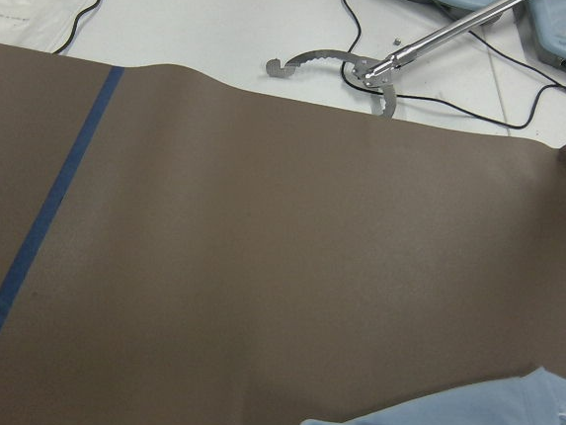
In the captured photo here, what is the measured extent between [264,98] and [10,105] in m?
0.181

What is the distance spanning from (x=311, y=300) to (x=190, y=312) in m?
0.070

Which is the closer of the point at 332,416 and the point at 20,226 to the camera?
the point at 332,416

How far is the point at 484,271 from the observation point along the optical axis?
0.302 meters

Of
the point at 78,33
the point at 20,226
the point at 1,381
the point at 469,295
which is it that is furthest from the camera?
the point at 78,33

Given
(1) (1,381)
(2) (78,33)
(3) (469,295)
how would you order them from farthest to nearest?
(2) (78,33) → (3) (469,295) → (1) (1,381)

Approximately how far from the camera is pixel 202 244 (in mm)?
281

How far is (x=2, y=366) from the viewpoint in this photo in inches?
8.92

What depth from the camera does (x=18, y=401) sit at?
0.719ft

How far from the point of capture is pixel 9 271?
0.254 metres

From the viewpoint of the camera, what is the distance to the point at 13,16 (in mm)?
536

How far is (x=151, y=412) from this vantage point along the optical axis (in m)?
0.225

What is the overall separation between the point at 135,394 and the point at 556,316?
0.256 m

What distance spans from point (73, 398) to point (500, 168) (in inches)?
12.89

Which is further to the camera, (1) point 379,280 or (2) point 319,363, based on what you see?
(1) point 379,280

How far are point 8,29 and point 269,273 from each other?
463mm

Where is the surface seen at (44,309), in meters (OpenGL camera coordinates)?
(-0.127, -0.052, -0.245)

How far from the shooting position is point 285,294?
0.271 meters

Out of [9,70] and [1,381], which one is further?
[9,70]

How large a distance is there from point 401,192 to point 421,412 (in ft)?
0.485

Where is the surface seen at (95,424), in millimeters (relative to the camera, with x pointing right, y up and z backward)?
(-89, -101, -219)

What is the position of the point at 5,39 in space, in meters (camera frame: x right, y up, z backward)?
(-0.311, 0.195, -0.513)

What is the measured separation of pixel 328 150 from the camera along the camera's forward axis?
341 mm
